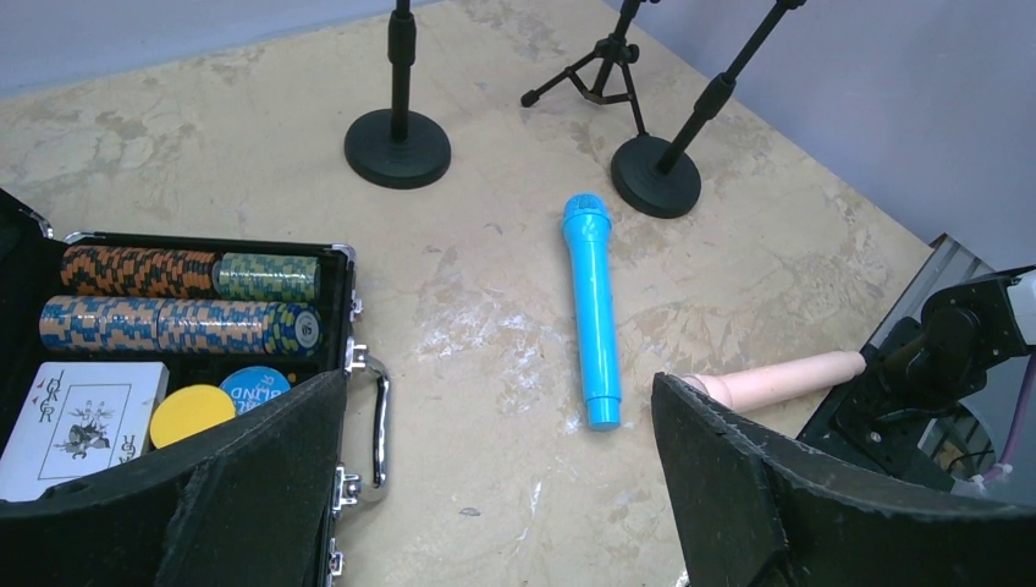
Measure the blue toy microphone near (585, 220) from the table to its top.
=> 4.7 cm
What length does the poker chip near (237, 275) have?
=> 7.3 cm
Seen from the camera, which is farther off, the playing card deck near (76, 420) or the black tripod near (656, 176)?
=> The black tripod
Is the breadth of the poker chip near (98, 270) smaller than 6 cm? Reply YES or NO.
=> YES
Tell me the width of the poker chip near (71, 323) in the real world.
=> 3.6 cm
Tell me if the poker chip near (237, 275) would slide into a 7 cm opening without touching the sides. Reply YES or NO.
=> YES
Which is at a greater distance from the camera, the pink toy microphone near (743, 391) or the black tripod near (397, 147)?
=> The black tripod
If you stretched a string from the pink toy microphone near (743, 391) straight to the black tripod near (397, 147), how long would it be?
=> 40.3 cm
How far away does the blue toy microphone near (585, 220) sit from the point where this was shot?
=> 50.1 cm
